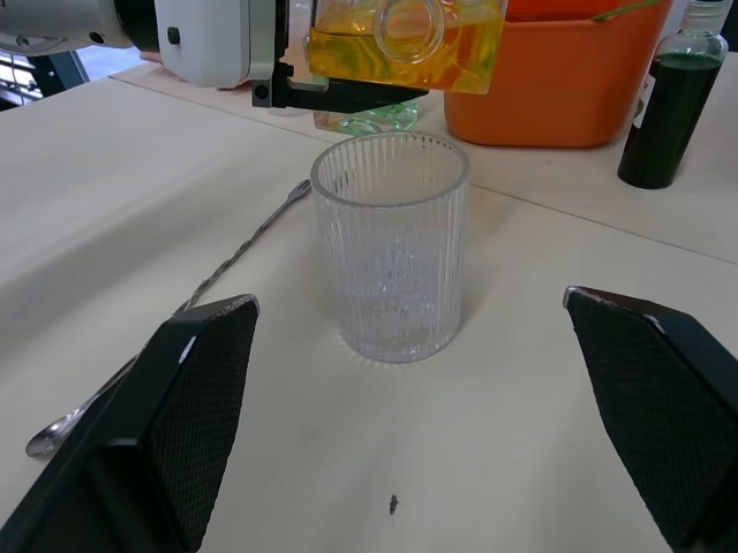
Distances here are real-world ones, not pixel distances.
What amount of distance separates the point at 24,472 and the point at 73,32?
0.645 ft

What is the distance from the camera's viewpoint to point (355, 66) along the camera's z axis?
20.1 cm

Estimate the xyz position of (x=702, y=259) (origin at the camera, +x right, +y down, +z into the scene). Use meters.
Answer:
(0.198, -0.007, 0.266)

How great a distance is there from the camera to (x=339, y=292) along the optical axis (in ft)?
0.710

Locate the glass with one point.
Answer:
(392, 248)

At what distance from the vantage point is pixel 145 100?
0.545 meters

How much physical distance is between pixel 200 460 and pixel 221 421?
0.40 inches

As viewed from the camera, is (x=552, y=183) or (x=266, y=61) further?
(x=552, y=183)

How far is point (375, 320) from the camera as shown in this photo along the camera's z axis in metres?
0.213

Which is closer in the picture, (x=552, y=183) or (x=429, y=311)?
(x=429, y=311)

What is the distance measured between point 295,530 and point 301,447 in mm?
35

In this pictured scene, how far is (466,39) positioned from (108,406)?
193 mm

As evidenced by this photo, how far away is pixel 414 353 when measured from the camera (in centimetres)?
22.7

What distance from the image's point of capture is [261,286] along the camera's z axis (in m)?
0.282

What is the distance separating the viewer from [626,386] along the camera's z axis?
0.262ft

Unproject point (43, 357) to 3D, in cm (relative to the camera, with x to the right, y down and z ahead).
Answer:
(-18.1, 4.8, 24.7)

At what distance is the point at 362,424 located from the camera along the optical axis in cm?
20.6

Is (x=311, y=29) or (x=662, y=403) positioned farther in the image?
(x=311, y=29)
